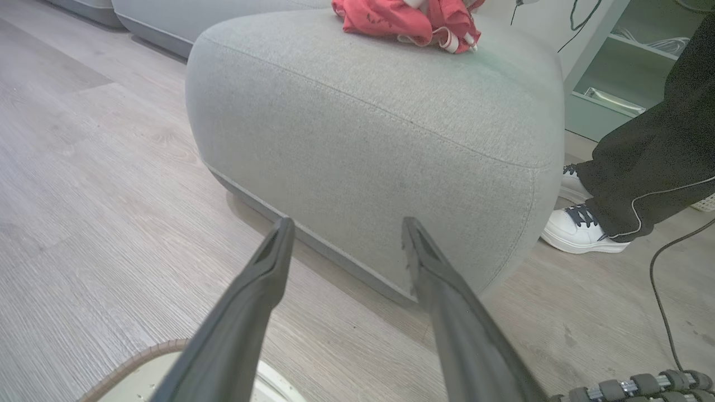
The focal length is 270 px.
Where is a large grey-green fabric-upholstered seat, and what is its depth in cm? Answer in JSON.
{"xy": [363, 139], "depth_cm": 30.0}
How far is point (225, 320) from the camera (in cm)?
7.1
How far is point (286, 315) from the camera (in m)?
0.45
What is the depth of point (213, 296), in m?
0.45
